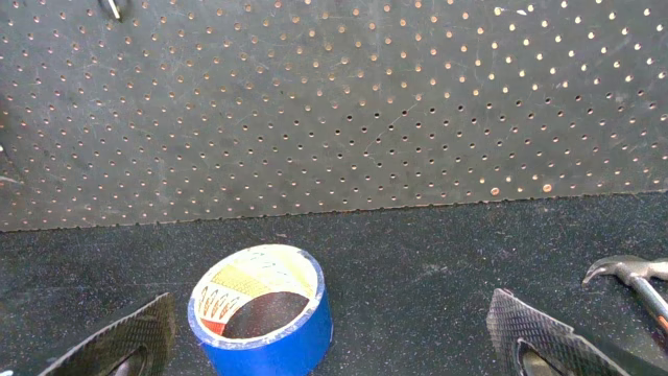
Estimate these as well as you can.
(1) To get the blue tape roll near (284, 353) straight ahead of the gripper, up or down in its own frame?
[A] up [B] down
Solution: B
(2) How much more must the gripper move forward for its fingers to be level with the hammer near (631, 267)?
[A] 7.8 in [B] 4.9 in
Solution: B
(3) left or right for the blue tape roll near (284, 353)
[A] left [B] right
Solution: A
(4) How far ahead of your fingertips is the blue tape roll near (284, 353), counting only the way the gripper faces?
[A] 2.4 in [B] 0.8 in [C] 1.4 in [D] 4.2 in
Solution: A
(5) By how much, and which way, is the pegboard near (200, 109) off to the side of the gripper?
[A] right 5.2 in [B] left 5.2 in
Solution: B
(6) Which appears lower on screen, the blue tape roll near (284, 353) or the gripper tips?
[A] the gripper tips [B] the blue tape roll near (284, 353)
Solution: B
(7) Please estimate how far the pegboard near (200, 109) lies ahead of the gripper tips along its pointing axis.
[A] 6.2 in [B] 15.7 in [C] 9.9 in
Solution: C
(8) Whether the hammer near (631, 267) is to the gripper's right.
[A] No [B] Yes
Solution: B
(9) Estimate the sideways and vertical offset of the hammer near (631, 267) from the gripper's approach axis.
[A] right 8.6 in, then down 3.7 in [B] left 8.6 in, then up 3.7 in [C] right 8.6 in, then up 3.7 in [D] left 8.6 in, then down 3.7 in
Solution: A
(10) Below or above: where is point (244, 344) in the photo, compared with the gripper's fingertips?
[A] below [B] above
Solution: A
